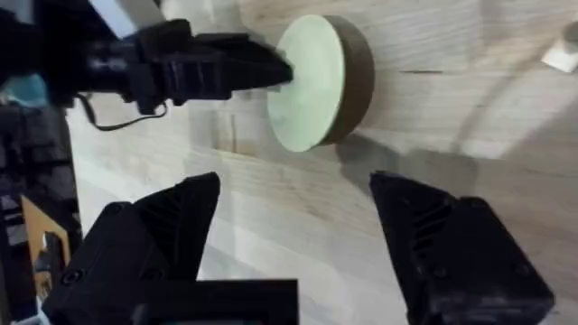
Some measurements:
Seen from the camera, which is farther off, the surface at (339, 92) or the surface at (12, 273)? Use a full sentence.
Ranking the surface at (339, 92) and the surface at (12, 273) by depth, the farther comes out as the surface at (12, 273).

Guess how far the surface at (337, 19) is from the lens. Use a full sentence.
In camera coordinates, the surface at (337, 19) has a depth of 10.9 in.

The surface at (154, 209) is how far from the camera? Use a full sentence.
From the lens, the surface at (154, 209) is about 6.0 in away.

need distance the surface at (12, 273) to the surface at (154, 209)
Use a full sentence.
The estimated distance from the surface at (154, 209) to the surface at (12, 273) is 89.5 in.

